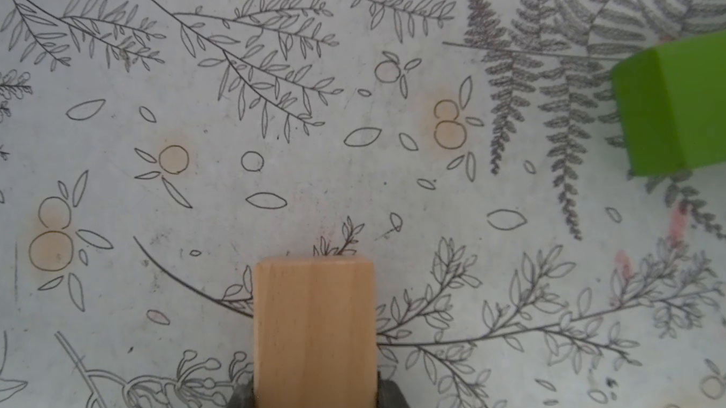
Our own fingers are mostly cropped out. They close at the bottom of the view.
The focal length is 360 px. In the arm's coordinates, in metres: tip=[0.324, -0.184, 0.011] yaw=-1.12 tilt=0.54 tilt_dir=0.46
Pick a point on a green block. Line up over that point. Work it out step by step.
Green block: at (716, 97)
Where the gripper would land: (309, 397)
Offset right in the picture ≈ 0.098 m
Offset up in the picture ≈ 0.071 m
Picture right, in the arm's axes = (cos(yaw), sin(yaw)) = (cos(-1.12), sin(-1.12)) = (0.436, -0.900)
Picture up, in the arm's axes = (-sin(yaw), cos(yaw)) = (0.900, 0.436)
Move = offset right * picture right + offset up * picture up = 0.098 * (0.436, -0.900) + 0.071 * (0.900, 0.436) = (0.107, -0.057) m
New position = tip + move = (0.324, -0.184) + (0.107, -0.057) = (0.431, -0.241) m
Length of the move = sqrt(0.107^2 + (-0.057)^2) = 0.121 m
Lined up before moving (within 0.02 m)? 0.121 >= 0.02, so no
